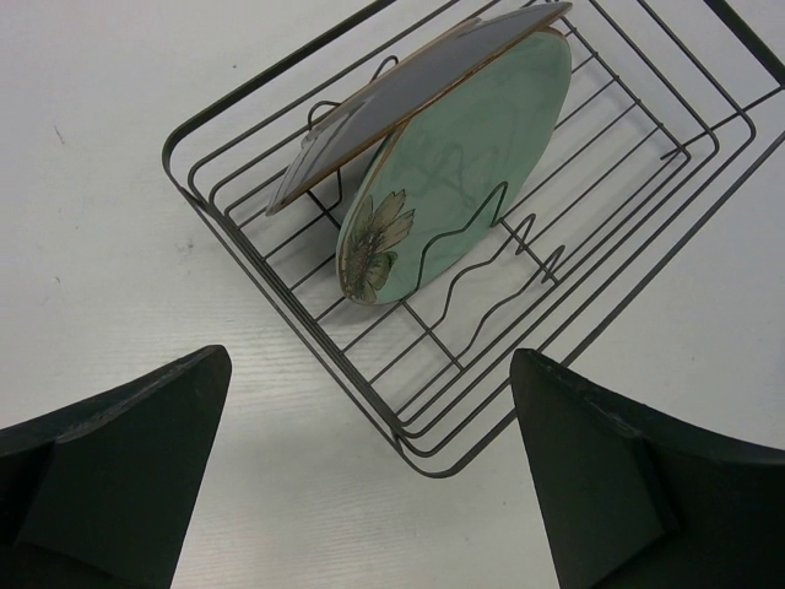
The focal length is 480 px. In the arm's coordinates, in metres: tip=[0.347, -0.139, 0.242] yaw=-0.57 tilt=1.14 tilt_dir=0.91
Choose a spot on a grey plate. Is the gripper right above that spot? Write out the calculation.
Grey plate: pixel (380, 117)
Spot straight below the gripper: (323, 396)
Gap right in the picture ≈ 0.011 m
Gap up in the picture ≈ 0.116 m
Picture right, in the arm's axes = (cos(yaw), sin(yaw)) = (cos(-0.57), sin(-0.57)) = (0.842, -0.540)
Picture up, in the arm's axes = (-sin(yaw), cos(yaw)) = (0.540, 0.842)
Move = gap right × picture right + gap up × picture up = 0.011 × (0.842, -0.540) + 0.116 × (0.540, 0.842) = (0.072, 0.092) m
Goal = tip + move = (0.347, -0.139) + (0.072, 0.092) = (0.419, -0.047) m
Distance to move = √(0.072² + 0.092²) = 0.117 m
Lined up (within 0.02 m)? 0.117 ≥ 0.02, so no
